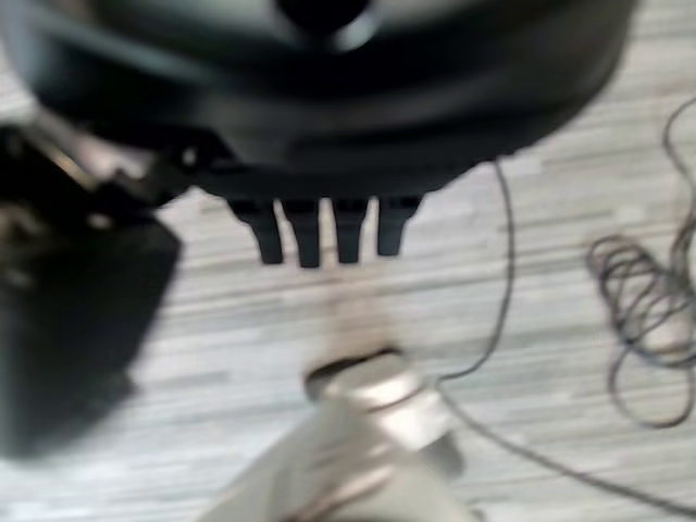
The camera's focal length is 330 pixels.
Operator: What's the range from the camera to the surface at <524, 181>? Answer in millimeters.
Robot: 560 mm.
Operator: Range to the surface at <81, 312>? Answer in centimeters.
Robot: 12 cm.
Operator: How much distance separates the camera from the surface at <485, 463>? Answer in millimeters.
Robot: 559 mm.
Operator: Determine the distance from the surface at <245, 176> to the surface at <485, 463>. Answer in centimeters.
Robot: 64 cm.
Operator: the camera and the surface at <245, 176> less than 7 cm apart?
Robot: Nope.
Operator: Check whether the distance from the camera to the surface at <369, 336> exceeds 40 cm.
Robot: Yep.
